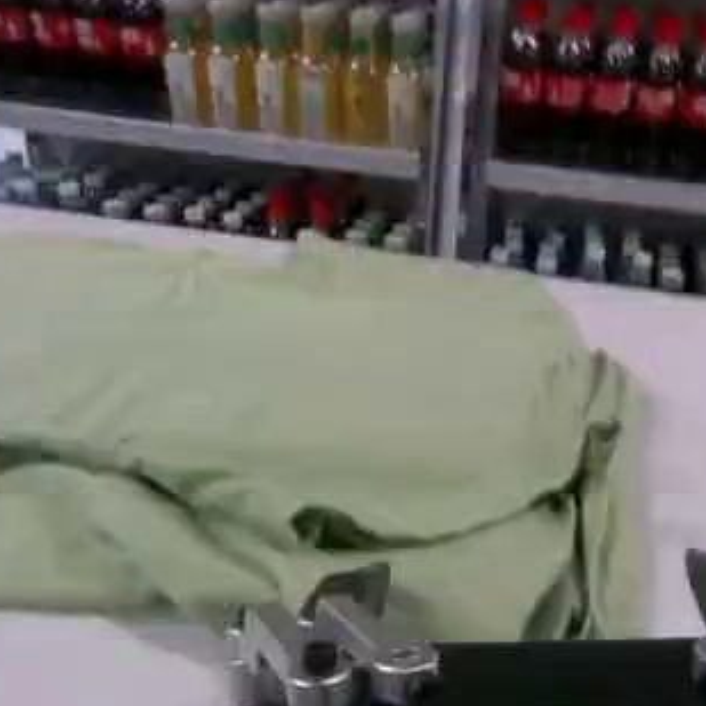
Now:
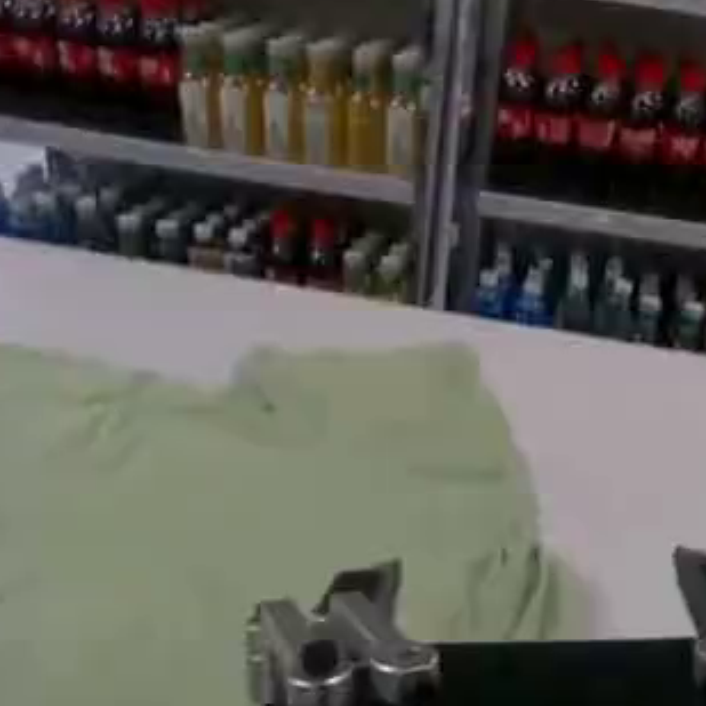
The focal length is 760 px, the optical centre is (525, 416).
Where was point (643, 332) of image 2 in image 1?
hidden
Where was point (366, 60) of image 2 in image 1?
[364, 24]
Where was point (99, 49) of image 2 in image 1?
[76, 19]
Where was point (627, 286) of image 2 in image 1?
[646, 259]
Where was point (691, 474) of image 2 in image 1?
out of view
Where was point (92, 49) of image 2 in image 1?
[69, 19]
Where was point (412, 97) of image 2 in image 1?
[413, 62]
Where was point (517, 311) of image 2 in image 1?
hidden
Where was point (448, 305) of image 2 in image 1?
hidden
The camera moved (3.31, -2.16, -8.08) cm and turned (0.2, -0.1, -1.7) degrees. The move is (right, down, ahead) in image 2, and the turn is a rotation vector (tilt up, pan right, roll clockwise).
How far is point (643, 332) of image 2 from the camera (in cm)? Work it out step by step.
Same point in image 1: hidden, so can't triangulate
Depth ~ 140.0 cm
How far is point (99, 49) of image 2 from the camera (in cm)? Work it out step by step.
Same point in image 1: (76, 19)
Lens distortion: small
Corrected for the turn = (76, 19) rotated by (-0.2, 0.1, 1.7) degrees = (91, 10)
Disparity in y = 10 - 49 = -39 px
Pixels from centre = 10 - 416 = -406 px
Depth = (focal length * move down - pixels from centre * move ahead) / disparity = (760 * (-2.16) - (-406) * (-8.08)) / (-39) = (-1641.6 - 3280.48) / (-39) = -4922.08 / (-39) = 126.2 cm
